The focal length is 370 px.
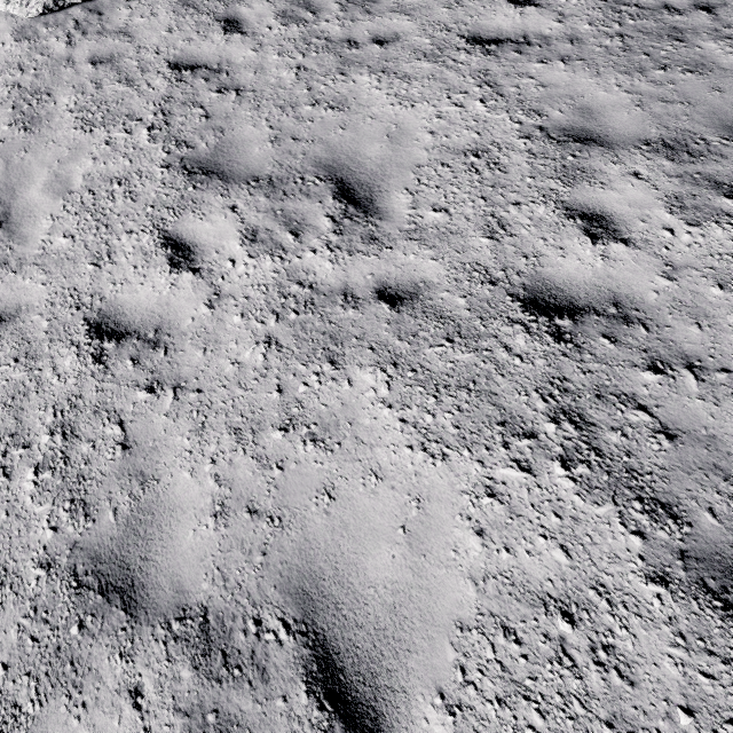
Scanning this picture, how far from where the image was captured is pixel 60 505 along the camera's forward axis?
9.48 ft

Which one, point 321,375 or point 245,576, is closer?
point 245,576

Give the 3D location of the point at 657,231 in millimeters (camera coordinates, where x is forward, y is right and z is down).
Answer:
(3318, 2639, -1218)

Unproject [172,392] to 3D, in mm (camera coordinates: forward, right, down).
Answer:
(3221, -1706, 226)

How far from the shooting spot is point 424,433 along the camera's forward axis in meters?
2.76

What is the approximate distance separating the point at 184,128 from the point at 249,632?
5.47 m

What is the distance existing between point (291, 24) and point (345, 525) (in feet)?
22.3

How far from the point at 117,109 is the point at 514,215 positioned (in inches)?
209

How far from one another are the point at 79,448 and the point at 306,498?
6.66ft

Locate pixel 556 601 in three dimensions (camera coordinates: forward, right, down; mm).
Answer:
(2197, 1136, 1411)

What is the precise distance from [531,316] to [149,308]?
11.9 ft

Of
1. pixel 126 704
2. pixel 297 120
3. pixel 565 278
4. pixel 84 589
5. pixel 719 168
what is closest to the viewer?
pixel 126 704

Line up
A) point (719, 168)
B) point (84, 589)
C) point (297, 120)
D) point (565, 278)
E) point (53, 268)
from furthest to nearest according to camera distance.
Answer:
point (297, 120) > point (53, 268) > point (719, 168) > point (565, 278) > point (84, 589)

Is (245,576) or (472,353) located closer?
(245,576)

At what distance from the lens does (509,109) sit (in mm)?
4191

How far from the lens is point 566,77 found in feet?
14.3

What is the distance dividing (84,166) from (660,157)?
649cm

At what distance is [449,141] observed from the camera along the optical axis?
411 cm

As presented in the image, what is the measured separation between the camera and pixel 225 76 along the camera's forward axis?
16.5ft

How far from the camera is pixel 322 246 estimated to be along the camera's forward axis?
12.3 feet

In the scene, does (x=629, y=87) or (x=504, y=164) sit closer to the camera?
(x=504, y=164)

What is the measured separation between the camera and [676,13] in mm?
4695

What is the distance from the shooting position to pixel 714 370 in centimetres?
271
